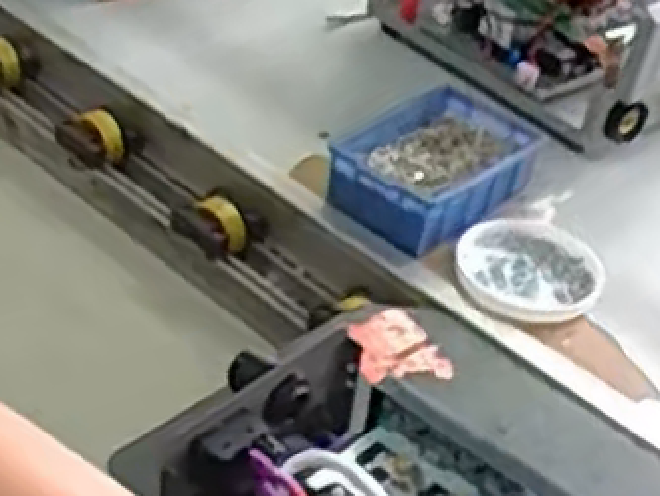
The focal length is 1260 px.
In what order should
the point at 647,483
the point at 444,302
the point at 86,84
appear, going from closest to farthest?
the point at 647,483, the point at 444,302, the point at 86,84

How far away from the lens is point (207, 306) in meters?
0.933

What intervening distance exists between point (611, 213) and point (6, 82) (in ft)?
1.796

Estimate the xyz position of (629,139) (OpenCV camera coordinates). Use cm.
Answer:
(24.3, -8.8, 104.3)

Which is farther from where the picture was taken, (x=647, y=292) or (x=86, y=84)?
(x=86, y=84)

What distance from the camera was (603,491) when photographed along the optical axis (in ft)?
2.404

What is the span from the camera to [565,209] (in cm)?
96.6

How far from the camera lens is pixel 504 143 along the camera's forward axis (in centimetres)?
96.5

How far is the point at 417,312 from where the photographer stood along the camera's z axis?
0.851 metres

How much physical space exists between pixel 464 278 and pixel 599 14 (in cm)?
29.2

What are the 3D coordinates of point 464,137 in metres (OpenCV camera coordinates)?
(0.103, -0.085, 0.976)

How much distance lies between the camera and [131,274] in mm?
974

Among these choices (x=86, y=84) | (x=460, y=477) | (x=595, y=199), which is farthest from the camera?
(x=86, y=84)

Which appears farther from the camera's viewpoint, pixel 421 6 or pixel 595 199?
pixel 421 6

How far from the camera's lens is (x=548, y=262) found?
35.98 inches

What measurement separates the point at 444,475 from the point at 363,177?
39.6cm

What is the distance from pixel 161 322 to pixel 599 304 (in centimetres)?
31.6

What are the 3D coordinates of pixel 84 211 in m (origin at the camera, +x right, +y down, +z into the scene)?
(-0.199, -0.030, 1.016)

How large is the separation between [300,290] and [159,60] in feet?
1.047

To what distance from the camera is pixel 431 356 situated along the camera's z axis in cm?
81.0

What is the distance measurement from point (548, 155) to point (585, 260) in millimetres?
128

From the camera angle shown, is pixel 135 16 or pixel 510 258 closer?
pixel 510 258

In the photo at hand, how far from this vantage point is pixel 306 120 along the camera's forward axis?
45.67 inches
